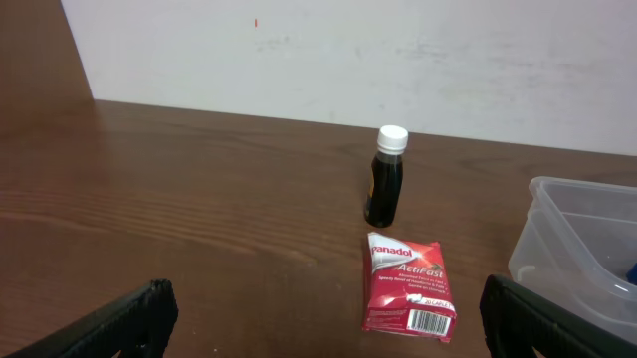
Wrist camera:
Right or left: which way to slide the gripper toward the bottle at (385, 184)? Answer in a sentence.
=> To center on the bottle at (385, 184), the arm must translate right.
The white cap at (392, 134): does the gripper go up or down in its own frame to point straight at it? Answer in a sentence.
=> In the tool frame, the vertical direction toward the white cap at (392, 134) is down.
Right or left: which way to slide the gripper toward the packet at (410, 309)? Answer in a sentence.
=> To center on the packet at (410, 309), the arm must translate right.
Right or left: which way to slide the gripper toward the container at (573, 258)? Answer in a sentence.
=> To center on the container at (573, 258), the arm must translate right.
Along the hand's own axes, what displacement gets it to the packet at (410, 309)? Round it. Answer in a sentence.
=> The hand-frame displacement from the fingertips to the packet at (410, 309) is 3in to the right, 5in down and 4in forward.
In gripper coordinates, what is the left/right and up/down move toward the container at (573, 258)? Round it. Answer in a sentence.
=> The in-plane displacement from the gripper axis to the container at (573, 258) amounts to 7in to the right and 3in down.
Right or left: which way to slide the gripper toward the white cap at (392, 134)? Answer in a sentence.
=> To center on the white cap at (392, 134), the arm must translate right.
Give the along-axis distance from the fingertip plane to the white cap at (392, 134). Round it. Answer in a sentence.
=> The axial distance from the jaws to the white cap at (392, 134) is 9in.
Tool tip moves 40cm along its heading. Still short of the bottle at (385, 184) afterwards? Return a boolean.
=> false
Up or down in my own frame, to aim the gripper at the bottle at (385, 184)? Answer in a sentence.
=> In the gripper's own frame, the vertical direction toward the bottle at (385, 184) is down.
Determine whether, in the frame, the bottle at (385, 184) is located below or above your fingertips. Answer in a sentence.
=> In the frame, the bottle at (385, 184) is above the fingertips.
